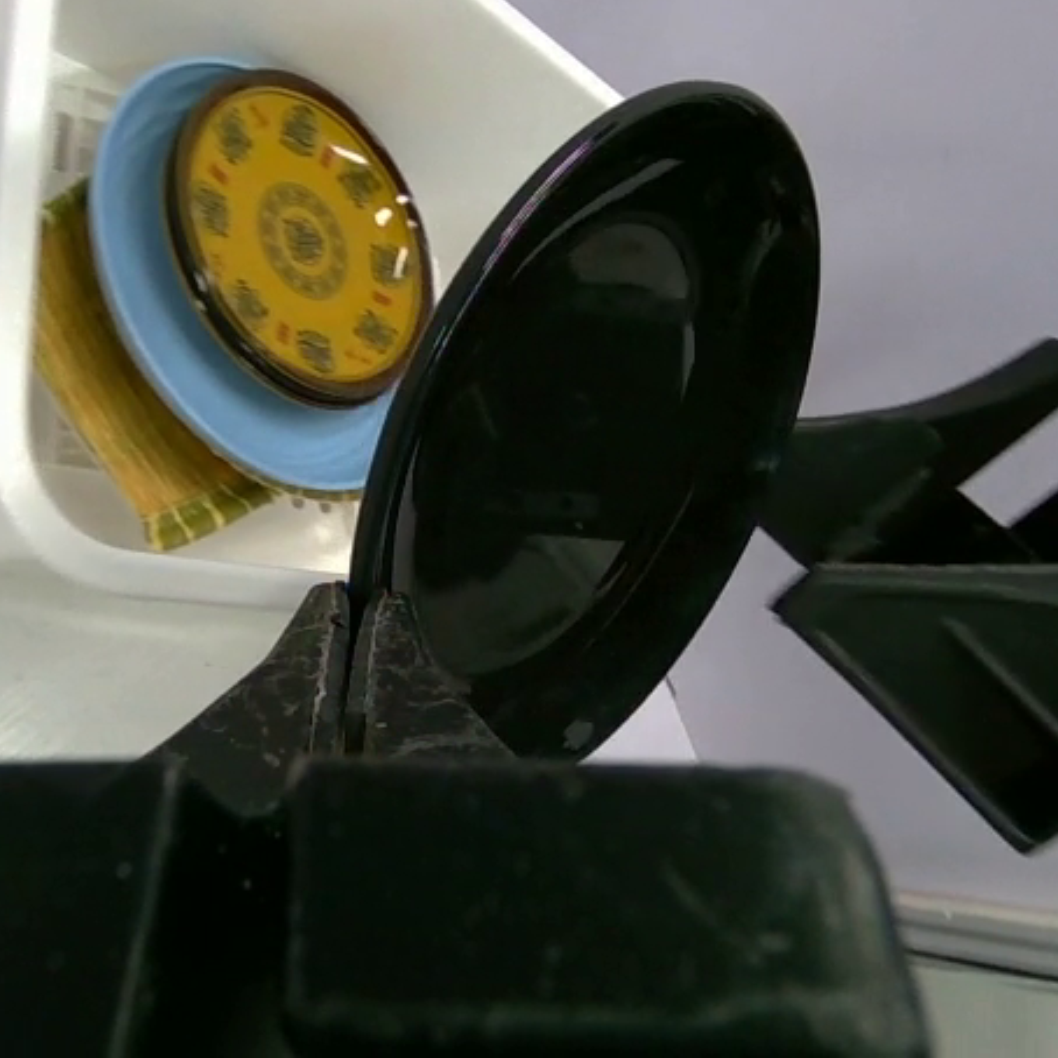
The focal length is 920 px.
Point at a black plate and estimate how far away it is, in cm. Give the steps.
Pixel: (593, 411)
Edges: (467, 682), (751, 95)
Size in pixels = √((751 − 467)² + (682 − 95)²) = 652 px
Actual size ≈ 12.6 cm
Distance = focal length × actual size / size in pixels = 920 × 12.6 / 652 = 17.8 cm
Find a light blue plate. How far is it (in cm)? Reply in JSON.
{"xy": [278, 439], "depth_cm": 38.3}
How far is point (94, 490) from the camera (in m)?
0.368
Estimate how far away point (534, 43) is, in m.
0.422
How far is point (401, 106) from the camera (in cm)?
45.1
